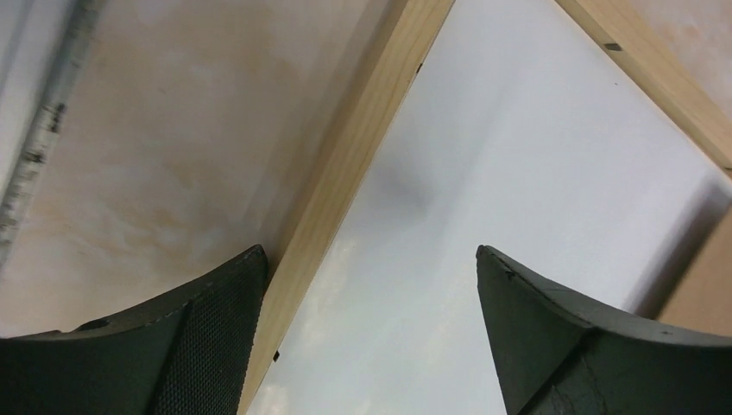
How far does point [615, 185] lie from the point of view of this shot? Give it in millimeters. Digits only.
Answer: 213
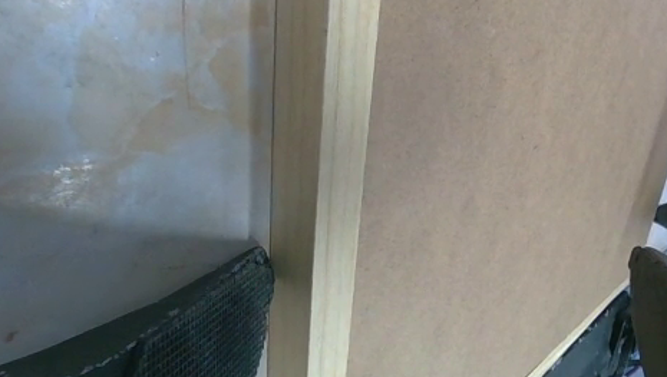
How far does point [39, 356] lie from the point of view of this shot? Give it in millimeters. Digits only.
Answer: 89
